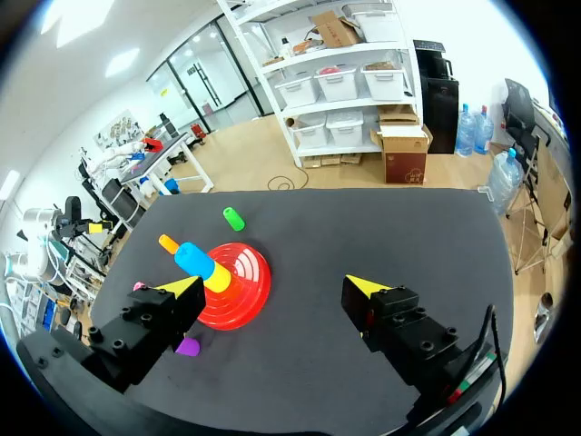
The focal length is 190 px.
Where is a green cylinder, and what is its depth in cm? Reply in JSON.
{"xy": [234, 220], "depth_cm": 40.5}
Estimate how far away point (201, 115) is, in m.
3.93
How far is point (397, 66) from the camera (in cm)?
88.6
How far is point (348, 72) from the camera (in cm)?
97.5
